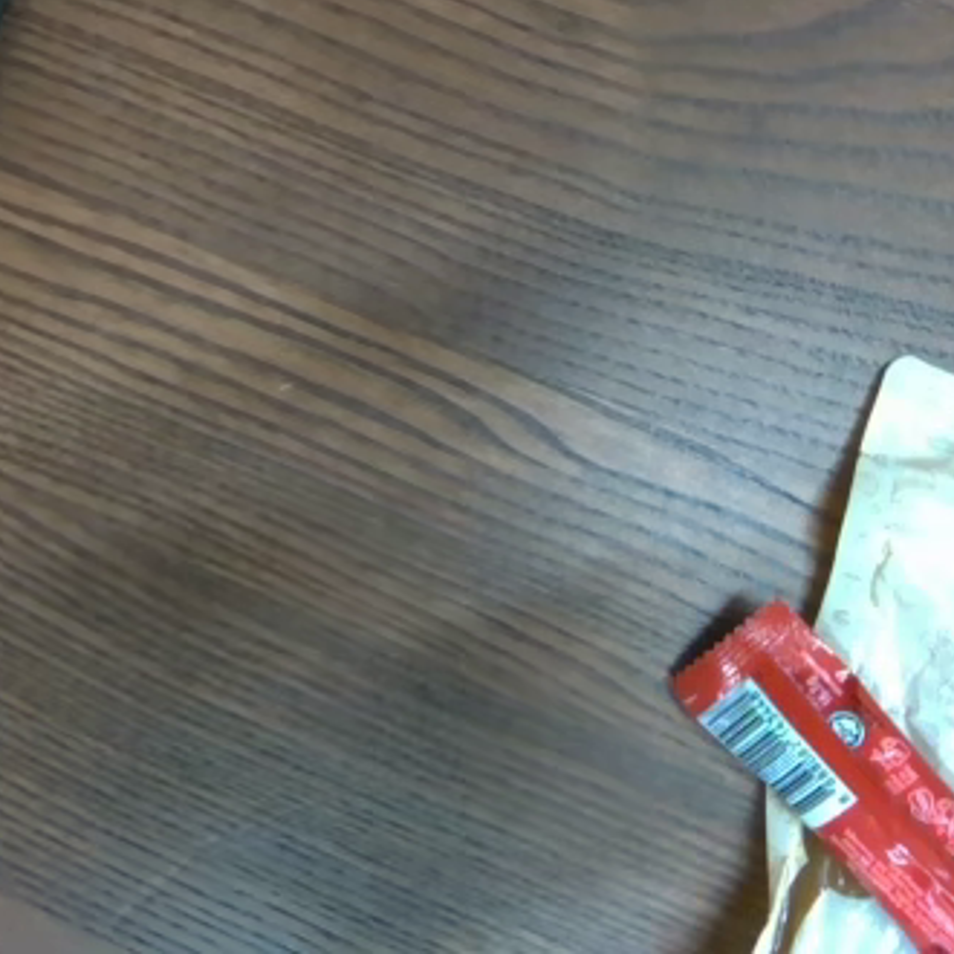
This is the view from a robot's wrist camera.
### Which way should the red stick pack at (770, 692) slide to get closer to the centre of the photo, right or left? Format: JSON
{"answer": "left"}

### In a 1x2 grid whose cells are indexed by decreasing x, which cell contains the red stick pack at (770, 692), column 0 or column 1? Format: JSON
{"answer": "column 0"}

